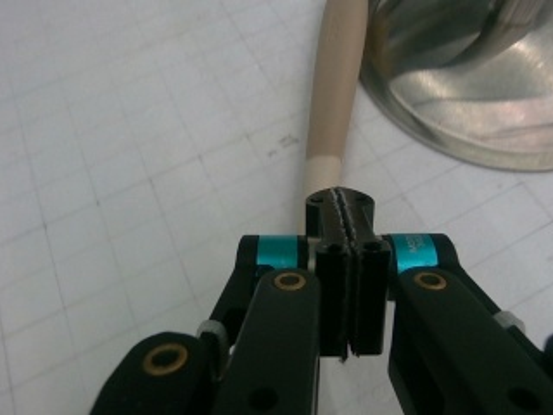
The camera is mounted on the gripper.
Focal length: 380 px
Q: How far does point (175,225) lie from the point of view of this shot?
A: Roughly 161 mm.
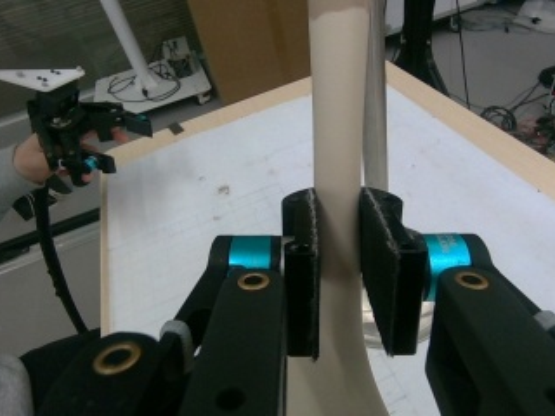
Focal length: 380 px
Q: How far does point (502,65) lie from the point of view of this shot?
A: Roughly 1807 mm.
